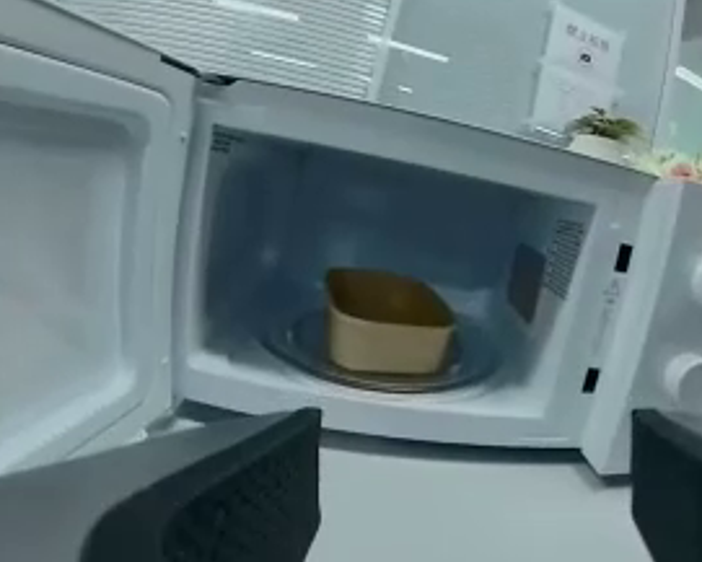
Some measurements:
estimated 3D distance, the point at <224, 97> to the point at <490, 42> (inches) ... 45
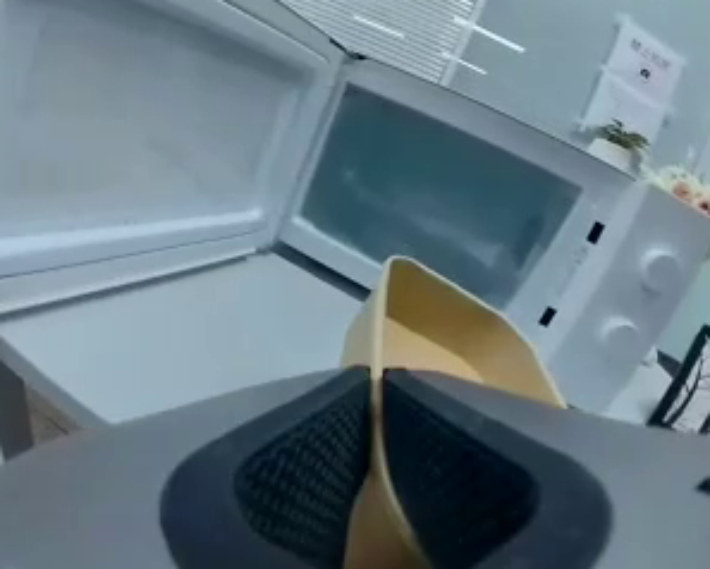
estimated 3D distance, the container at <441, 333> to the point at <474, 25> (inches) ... 49
